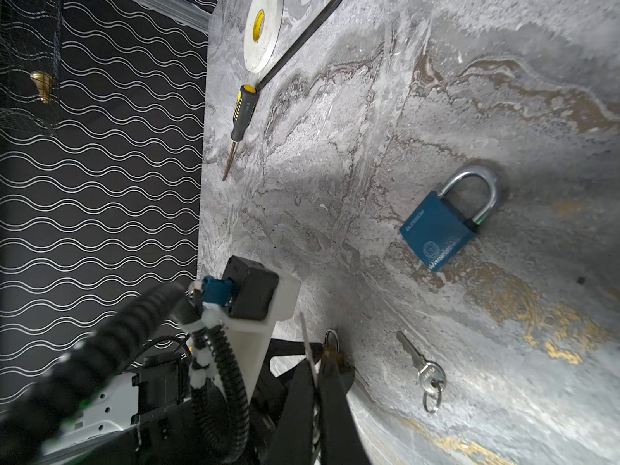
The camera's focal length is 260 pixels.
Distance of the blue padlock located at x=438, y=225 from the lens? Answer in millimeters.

159 millimeters.

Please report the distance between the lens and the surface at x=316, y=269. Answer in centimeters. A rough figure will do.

28 centimeters.

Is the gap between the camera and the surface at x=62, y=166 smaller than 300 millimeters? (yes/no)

No.

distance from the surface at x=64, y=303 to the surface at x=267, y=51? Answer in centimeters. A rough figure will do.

66 centimeters.

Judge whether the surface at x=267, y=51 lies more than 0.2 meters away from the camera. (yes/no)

Yes.

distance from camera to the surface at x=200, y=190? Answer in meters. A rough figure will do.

0.75 meters.

